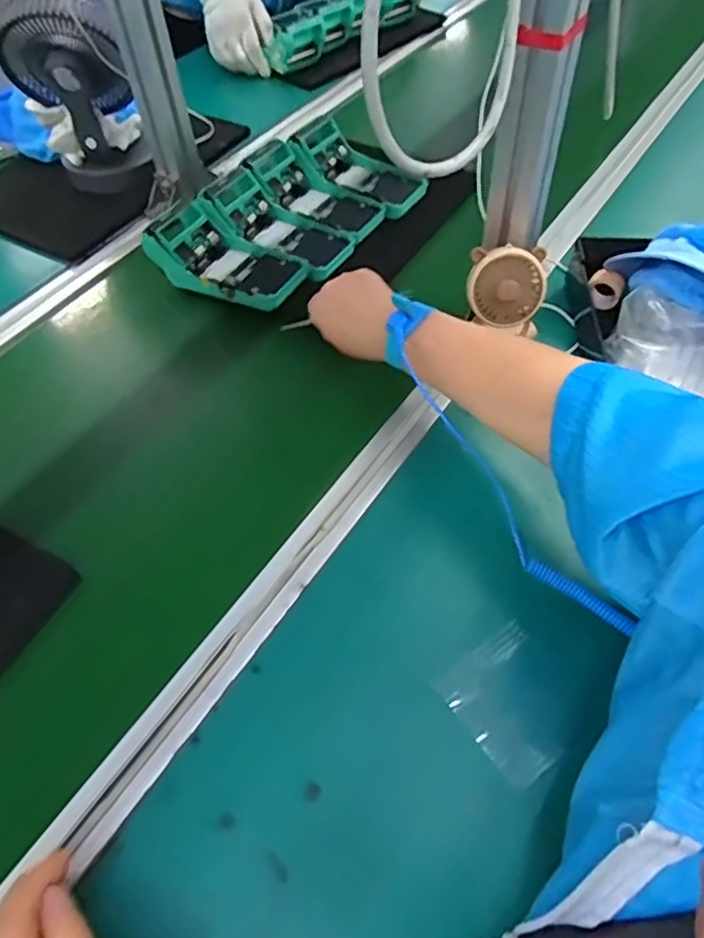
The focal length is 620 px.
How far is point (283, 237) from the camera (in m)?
0.69
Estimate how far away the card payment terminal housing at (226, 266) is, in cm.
68.4
